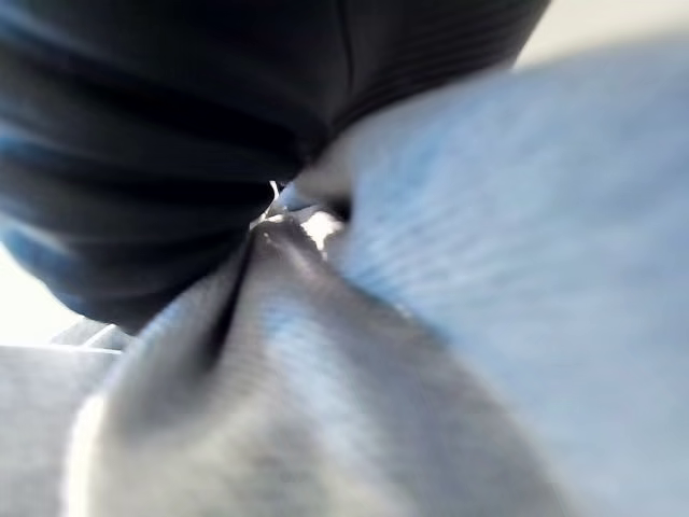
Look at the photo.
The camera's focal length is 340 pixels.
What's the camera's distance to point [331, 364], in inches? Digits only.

2.3

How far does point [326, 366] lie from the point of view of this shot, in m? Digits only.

0.058

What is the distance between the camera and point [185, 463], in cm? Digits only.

6.0

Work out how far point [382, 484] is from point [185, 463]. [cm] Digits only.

3.5

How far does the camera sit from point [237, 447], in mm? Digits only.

60

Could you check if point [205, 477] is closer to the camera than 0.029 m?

No

